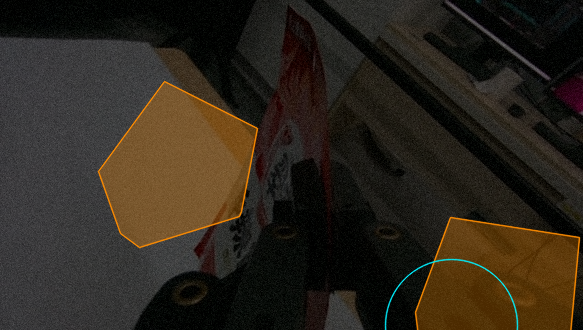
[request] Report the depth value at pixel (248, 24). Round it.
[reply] around 69 in
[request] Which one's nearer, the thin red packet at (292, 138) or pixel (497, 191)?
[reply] the thin red packet at (292, 138)
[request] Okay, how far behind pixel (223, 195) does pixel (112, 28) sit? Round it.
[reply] around 45 in
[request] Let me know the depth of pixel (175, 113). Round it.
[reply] around 21 in
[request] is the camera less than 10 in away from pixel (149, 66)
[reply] no
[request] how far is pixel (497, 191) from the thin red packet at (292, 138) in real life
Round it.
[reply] around 52 in
